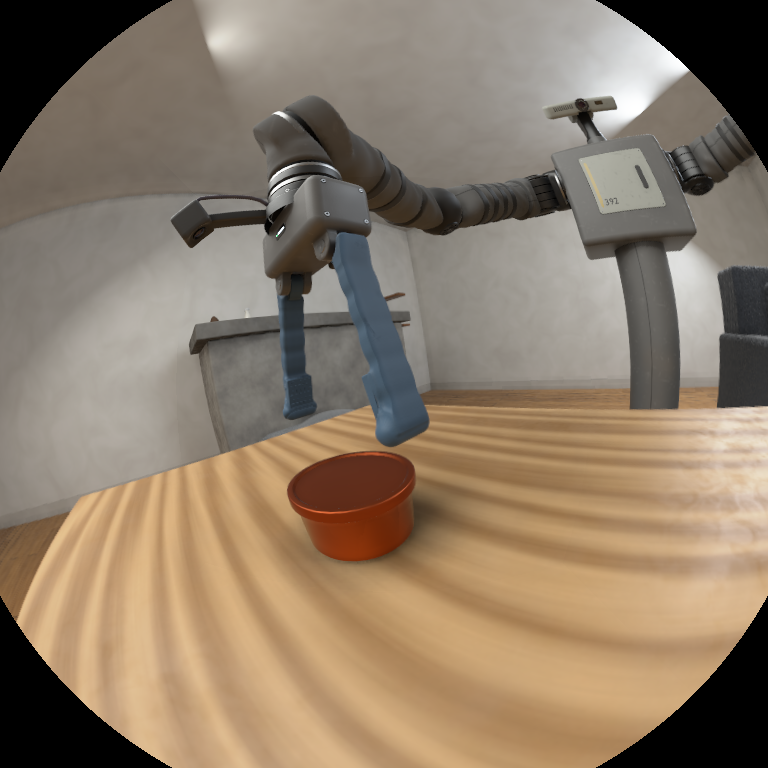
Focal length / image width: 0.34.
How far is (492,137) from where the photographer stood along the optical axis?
1754mm

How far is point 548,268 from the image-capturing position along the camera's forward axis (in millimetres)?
2879

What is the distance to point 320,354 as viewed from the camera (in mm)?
2137

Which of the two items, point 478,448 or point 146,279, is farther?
point 146,279

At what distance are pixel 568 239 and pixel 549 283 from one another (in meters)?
0.709

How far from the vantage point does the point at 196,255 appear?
2010mm

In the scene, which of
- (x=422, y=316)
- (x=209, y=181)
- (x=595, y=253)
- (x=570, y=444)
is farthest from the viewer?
(x=422, y=316)

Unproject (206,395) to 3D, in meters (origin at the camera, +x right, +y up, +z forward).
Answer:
(-1.578, -0.102, 1.984)

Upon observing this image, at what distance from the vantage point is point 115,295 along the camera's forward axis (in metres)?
1.437

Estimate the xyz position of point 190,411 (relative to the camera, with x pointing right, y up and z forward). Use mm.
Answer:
(-1851, -263, 2050)

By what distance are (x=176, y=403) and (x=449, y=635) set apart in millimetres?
2722

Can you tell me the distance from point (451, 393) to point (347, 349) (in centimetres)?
232.4

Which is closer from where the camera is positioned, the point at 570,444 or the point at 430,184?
the point at 570,444

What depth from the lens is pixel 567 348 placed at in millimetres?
2955

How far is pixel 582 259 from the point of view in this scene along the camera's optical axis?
2.504 metres

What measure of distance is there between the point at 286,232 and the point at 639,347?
0.709 m

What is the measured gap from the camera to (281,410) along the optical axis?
6.177 ft

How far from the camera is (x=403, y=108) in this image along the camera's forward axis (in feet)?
4.600

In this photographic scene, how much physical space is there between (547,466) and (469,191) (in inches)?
19.67

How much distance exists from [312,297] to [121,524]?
317.1 cm

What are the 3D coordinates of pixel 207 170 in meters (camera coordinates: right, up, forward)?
(-1.766, 2.136, 1.597)

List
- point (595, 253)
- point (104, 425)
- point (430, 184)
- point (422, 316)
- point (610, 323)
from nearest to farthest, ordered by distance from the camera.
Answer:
point (595, 253), point (104, 425), point (610, 323), point (430, 184), point (422, 316)

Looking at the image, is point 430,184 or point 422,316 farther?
point 422,316
